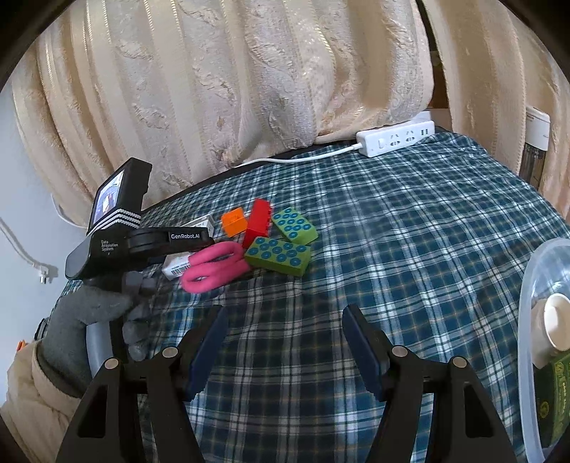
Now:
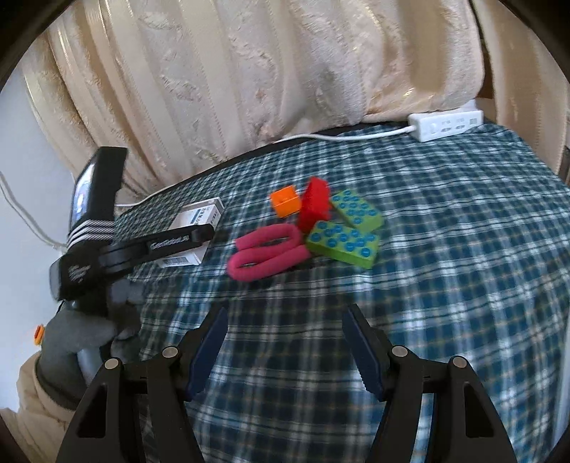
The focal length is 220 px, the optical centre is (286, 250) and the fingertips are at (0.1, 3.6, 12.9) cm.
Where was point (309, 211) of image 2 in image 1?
[250, 229]
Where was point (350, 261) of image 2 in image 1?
[282, 270]
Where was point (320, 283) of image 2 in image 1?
[257, 291]
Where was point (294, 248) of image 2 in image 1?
[236, 262]
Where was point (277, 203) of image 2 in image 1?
[226, 224]
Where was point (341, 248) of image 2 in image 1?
[274, 259]
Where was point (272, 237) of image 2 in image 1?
[218, 254]
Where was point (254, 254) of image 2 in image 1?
[204, 269]
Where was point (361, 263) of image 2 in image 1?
[291, 271]
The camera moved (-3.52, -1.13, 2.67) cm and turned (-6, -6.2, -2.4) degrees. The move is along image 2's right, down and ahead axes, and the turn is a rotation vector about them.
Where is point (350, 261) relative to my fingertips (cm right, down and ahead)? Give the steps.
Match in image 1: (282, 270)
Lens distortion: small
Without the rotation = (282, 270) rotated by (6, 6.2, 2.4) degrees = (305, 247)
Parallax in x = 305 - 350 = -45 px
Pixels from centre = 305 - 286 = 19 px
Depth = (focal length × move right - pixels from centre × move ahead) / parallax = (220 × (-3.52) - 19 × 2.67) / (-45) = (-774.4 - 50.73) / (-45) = -825.13 / (-45) = 18.3 cm
Right of the camera = (x - centre x) × depth / focal length = (350 - 286) × 18.3 / 220 = 5.3 cm
Down from the camera = (y - centre y) × depth / focal length = (261 - 250) × 18.3 / 220 = 0.9 cm
Offset = (right, down, depth) - fingertips = (5.3, 0.9, 18.3) - (0.1, 3.6, 12.9) = (5.2, -2.7, 5.4) cm
Would closing now pinch that exact spot? no
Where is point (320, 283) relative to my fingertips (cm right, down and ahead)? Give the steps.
Match in image 1: (257, 291)
Lens distortion: small
Without the rotation = (257, 291) rotated by (6, 6.2, 2.4) degrees = (280, 267)
Parallax in x = 280 - 320 = -40 px
Pixels from centre = 280 - 286 = -6 px
Depth = (focal length × move right - pixels from centre × move ahead) / parallax = (220 × (-3.52) - (-6) × 2.67) / (-40) = (-774.4 - (-16.02)) / (-40) = -758.38 / (-40) = 19.0 cm
Right of the camera = (x - centre x) × depth / focal length = (320 - 286) × 19.0 / 220 = 2.9 cm
Down from the camera = (y - centre y) × depth / focal length = (283 - 250) × 19.0 / 220 = 2.9 cm
Offset = (right, down, depth) - fingertips = (2.9, 2.9, 19.0) - (0.1, 3.6, 12.9) = (2.8, -0.7, 6.1) cm
Would closing now pinch that exact spot? no
